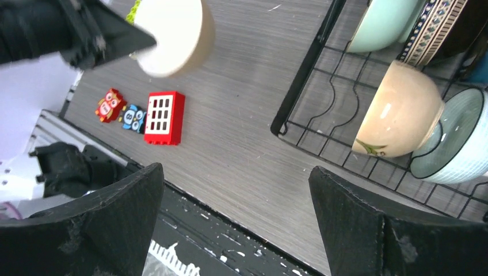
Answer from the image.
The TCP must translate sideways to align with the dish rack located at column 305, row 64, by 9 cm right.
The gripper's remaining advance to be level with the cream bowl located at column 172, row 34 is 22 cm.
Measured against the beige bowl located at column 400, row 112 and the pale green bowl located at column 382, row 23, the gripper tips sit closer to the beige bowl.
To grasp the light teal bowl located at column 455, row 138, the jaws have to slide right.
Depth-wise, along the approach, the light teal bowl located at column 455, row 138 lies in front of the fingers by 9 cm.
